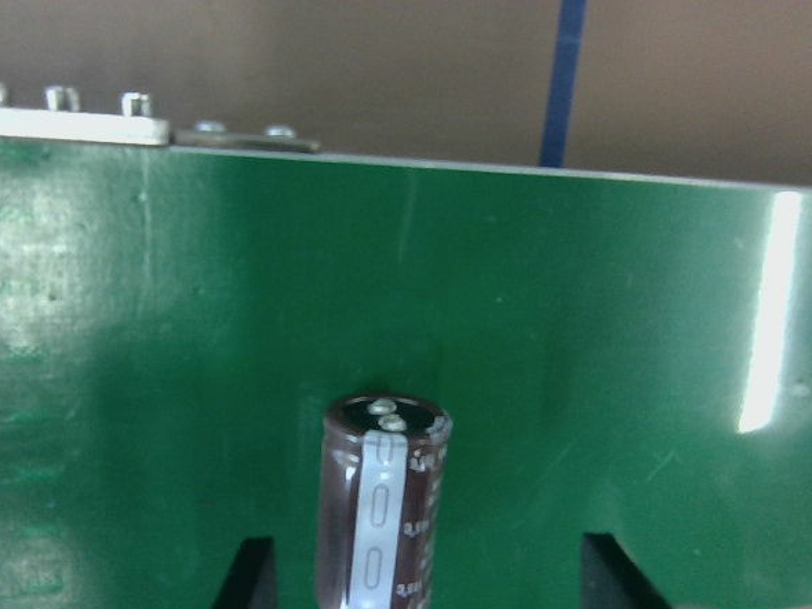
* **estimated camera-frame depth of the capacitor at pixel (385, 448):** 14.6 cm
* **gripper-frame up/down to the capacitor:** 3.3 cm up
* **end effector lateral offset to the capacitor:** 1.0 cm left
